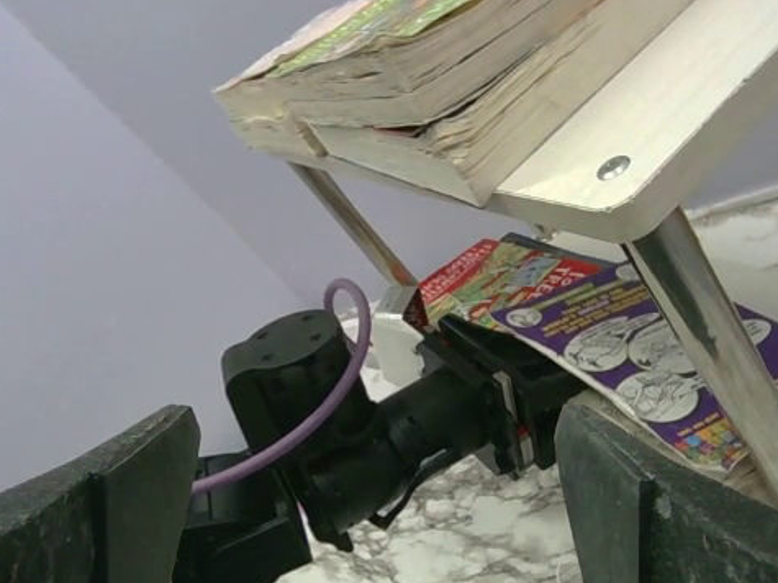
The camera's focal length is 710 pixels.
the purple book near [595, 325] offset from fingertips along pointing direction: 22.3 cm
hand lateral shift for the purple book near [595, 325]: right by 13.6 cm
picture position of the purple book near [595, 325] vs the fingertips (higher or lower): higher
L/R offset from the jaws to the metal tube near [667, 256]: right by 10.0 cm
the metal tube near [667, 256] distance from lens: 24.9 cm
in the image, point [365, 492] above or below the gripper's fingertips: below
